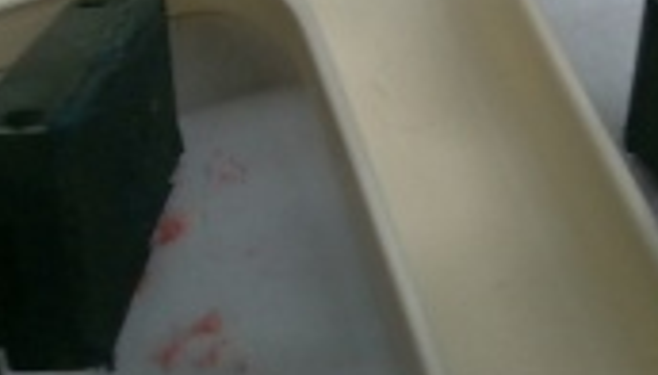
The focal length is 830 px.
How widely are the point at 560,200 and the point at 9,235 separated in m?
0.064

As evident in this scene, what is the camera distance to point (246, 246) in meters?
0.103

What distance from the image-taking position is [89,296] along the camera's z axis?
7.5 centimetres

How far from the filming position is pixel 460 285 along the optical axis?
0.101 meters

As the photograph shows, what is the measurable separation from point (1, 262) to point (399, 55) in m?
0.056

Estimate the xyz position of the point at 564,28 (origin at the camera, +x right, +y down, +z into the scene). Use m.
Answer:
(0.032, -0.021, 0.109)

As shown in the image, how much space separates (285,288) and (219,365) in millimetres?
11

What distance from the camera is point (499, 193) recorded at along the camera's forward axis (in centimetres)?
10.3

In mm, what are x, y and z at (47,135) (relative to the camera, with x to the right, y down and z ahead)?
(-23, -4, 68)

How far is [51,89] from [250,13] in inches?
1.56

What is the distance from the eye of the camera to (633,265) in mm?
100

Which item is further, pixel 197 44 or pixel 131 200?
pixel 197 44

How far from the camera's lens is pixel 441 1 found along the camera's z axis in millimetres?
110

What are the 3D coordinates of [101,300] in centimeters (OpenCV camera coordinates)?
(-2.0, 1.0, 7.7)

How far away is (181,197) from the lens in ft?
0.342

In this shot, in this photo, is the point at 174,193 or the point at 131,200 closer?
the point at 131,200

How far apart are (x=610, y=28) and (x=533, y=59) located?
0.040 ft

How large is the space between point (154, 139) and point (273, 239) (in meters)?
0.021

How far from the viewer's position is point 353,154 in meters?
0.099

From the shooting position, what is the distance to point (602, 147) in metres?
0.101

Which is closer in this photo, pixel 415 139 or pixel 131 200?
pixel 131 200
